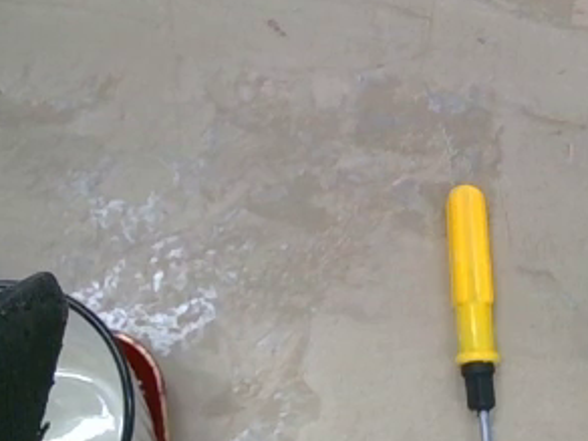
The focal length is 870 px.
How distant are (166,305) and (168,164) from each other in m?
0.066

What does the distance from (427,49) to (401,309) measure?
0.442 feet

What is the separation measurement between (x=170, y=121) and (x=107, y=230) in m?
0.059

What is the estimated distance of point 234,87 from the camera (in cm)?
42.3

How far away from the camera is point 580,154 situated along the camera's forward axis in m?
0.412

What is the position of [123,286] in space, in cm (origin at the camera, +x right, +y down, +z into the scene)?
(-7.3, 2.8, 39.0)

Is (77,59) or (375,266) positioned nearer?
(375,266)

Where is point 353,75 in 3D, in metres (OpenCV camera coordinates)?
(0.030, -0.072, 0.426)

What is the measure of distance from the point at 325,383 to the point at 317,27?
177mm

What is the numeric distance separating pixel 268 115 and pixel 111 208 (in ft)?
0.276

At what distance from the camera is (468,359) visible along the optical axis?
363mm

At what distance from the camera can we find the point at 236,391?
37.5 centimetres

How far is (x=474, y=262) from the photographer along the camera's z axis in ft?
1.237

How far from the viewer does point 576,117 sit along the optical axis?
1.374ft

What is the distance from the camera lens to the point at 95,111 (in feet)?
1.374

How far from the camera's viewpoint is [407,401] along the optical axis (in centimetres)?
37.3

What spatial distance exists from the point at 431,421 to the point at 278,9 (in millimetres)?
215

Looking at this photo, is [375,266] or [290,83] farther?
[290,83]

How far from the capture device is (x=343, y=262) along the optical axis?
1.291ft

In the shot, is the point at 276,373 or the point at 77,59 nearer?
the point at 276,373

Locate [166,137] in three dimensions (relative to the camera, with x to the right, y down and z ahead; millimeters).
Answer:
(-59, -39, 414)
